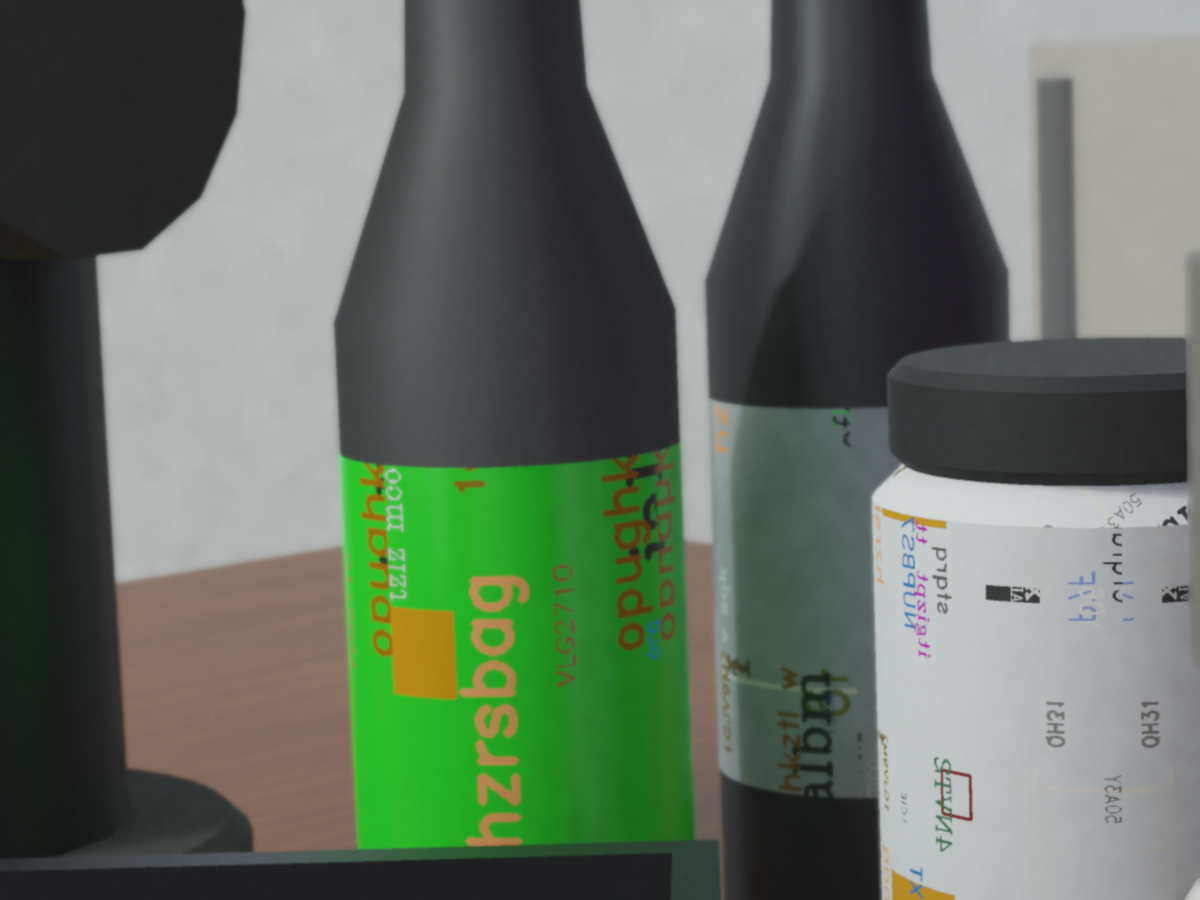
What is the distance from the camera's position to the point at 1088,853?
0.398 m

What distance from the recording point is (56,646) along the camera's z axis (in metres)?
0.554

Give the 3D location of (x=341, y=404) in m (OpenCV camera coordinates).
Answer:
(-0.045, -0.008, 0.502)

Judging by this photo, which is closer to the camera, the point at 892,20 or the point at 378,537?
the point at 378,537

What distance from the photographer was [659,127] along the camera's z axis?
2715 millimetres

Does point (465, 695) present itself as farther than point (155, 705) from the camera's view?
No

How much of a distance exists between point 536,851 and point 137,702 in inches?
17.91

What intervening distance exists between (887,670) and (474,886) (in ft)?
0.224

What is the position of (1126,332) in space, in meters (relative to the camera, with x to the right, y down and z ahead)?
(0.402, -0.090, 2.224)

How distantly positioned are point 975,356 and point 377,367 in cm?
11.2

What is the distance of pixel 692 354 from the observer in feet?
8.966

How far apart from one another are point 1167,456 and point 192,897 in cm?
15.5

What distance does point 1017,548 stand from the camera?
1.299 feet

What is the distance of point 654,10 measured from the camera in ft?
8.863

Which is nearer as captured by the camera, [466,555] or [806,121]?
[466,555]

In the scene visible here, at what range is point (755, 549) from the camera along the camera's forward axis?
56.1 centimetres

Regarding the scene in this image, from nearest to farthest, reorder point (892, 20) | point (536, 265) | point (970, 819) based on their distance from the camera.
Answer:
1. point (970, 819)
2. point (536, 265)
3. point (892, 20)

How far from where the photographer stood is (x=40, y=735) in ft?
1.810

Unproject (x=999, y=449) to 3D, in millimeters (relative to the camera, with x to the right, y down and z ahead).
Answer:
(55, 0, 398)

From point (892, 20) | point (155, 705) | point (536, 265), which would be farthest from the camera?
point (155, 705)

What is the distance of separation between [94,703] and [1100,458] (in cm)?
24.2

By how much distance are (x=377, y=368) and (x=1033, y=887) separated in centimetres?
15.0

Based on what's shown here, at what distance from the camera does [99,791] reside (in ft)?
1.856
